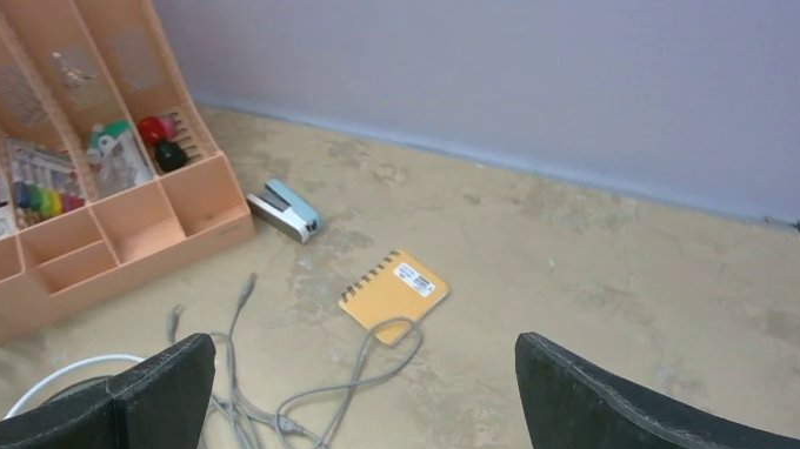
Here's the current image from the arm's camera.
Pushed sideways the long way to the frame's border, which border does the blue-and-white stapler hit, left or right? right
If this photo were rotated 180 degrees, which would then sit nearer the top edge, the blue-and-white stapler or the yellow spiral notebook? the yellow spiral notebook
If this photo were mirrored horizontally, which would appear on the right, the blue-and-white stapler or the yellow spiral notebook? the blue-and-white stapler
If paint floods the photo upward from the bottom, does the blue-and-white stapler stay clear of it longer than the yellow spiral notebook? yes
